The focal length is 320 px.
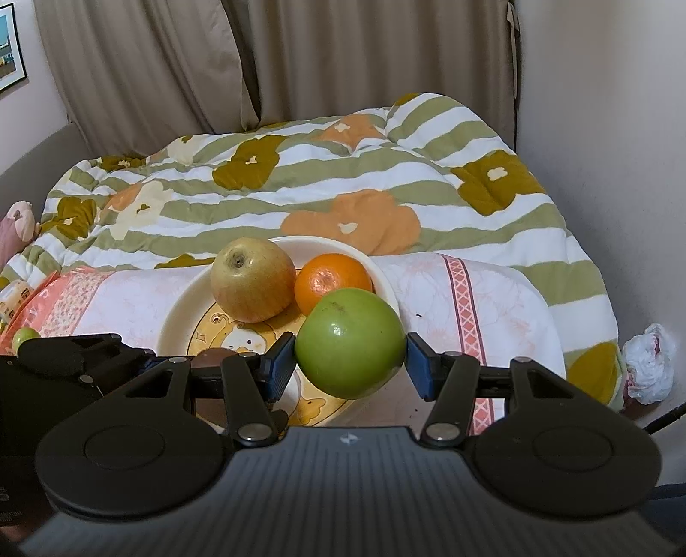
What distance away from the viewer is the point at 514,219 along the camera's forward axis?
1.770 ft

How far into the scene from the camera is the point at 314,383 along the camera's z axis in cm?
12.6

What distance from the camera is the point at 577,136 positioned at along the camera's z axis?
68.7 centimetres

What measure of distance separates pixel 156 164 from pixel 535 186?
1.421 m

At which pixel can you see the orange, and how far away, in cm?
(332, 279), 23.1 cm

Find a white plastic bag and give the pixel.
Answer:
[647, 364]

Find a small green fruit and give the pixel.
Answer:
(23,338)

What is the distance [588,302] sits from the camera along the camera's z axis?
14.95 inches

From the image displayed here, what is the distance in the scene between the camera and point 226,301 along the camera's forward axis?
0.788 ft

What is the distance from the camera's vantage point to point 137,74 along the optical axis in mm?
1016

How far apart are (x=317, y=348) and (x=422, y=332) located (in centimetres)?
14.4

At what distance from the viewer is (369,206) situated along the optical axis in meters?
0.670

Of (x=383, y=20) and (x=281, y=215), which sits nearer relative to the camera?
(x=281, y=215)

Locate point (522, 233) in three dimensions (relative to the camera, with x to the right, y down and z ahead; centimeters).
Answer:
(30.3, -5.2, 49.4)

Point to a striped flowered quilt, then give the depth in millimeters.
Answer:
[343,180], 741 millimeters

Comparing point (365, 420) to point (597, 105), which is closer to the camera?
point (365, 420)

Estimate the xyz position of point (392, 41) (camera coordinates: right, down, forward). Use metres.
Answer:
(0.173, -0.838, 0.986)

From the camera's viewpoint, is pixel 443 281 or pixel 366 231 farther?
pixel 366 231

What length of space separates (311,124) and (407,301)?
1.063m

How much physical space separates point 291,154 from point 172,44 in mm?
849

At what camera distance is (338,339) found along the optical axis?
0.391 ft

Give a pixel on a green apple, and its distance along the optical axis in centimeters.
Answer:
(350, 342), 11.8 centimeters
